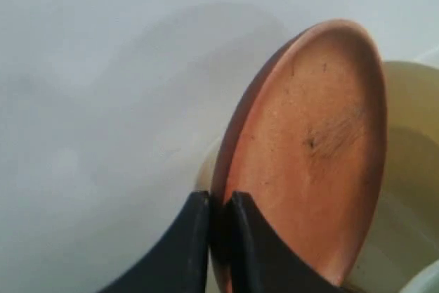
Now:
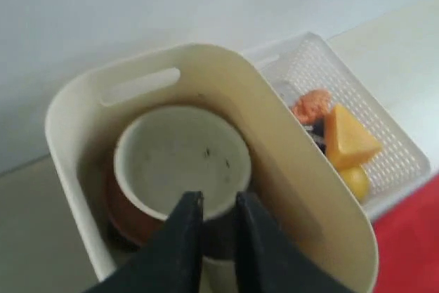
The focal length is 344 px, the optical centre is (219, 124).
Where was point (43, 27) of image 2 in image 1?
[178, 86]
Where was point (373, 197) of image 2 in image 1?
out of view
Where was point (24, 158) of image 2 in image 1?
hidden
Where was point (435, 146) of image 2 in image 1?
out of view
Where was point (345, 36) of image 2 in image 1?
out of view
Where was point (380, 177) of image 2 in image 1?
out of view
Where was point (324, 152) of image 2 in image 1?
out of view
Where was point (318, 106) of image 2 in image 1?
out of view
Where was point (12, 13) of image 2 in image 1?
[145, 76]
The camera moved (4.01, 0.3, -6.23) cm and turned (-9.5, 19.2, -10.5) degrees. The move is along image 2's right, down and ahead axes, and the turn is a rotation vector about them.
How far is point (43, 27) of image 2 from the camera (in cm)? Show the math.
Same point in image 1: (178, 86)
Lens distortion: small
Corrected for the turn = (178, 86) rotated by (9.5, -19.2, 10.5) degrees = (63, 0)
Parallax in y = 0 - 27 = -27 px
Pixels from centre = 0 - 124 = -124 px
Depth = (focal length × move down - pixels from centre × move ahead) / parallax = (344 × 0.3 - (-124) × (-6.23)) / (-27) = (103.2 - 772.52) / (-27) = -669.32 / (-27) = 24.8 cm
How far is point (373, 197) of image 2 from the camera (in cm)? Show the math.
Same point in image 1: out of view, so can't triangulate
Estimated depth ≈ 38.8 cm
